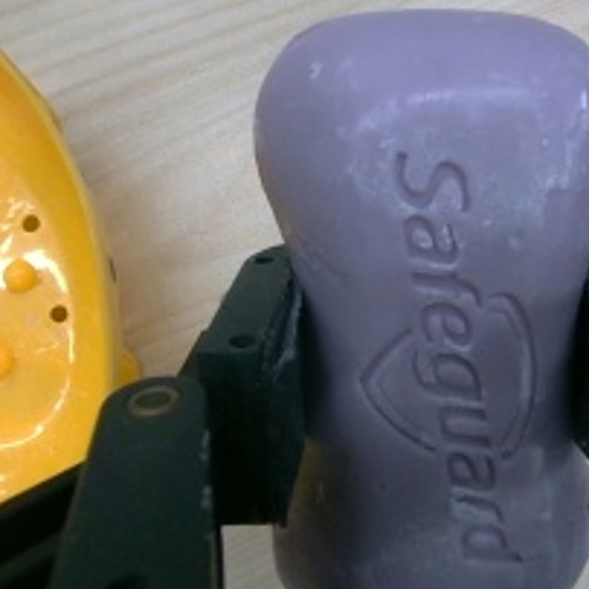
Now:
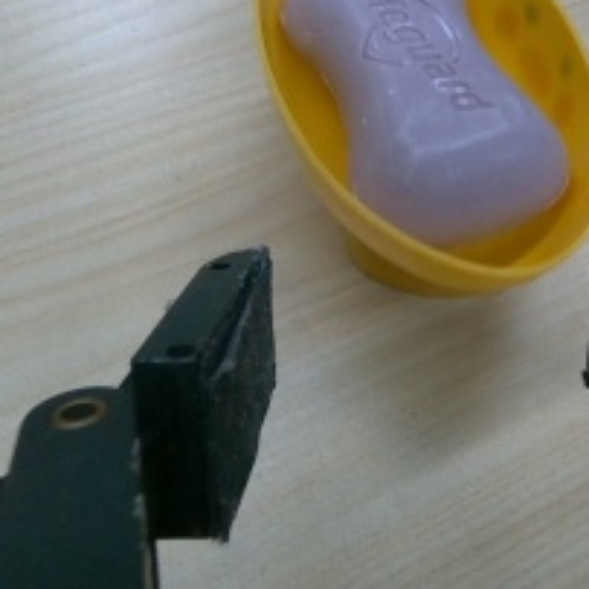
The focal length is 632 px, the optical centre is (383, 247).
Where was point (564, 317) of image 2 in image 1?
hidden
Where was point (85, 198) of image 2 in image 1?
out of view
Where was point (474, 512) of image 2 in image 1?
out of view
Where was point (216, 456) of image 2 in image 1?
on the gripper
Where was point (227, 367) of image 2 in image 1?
on the gripper
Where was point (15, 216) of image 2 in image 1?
out of view
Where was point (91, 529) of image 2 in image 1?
on the gripper
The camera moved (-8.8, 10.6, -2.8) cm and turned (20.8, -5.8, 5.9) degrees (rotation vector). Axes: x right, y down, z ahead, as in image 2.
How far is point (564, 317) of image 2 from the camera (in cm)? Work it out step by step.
In image 1: hidden, so can't triangulate
Depth ≈ 17.2 cm
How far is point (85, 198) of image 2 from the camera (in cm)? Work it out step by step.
In image 1: out of view, so can't triangulate
Depth ≈ 18.3 cm
